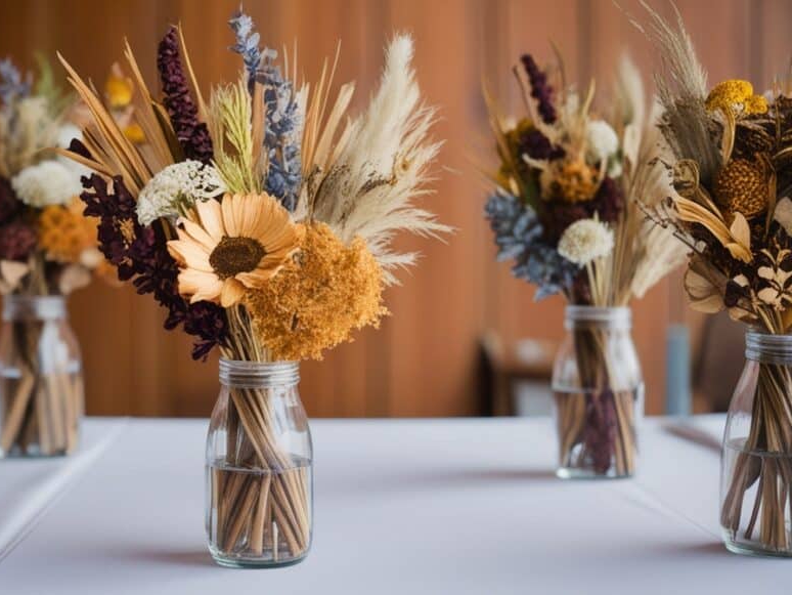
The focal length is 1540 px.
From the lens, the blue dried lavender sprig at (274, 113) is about 106 cm away.
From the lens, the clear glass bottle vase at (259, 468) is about 110 cm away.
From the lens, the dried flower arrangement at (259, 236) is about 105 cm away.
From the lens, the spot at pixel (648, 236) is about 139 cm away.
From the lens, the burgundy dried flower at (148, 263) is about 108 cm away.
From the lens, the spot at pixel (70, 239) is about 149 cm away.
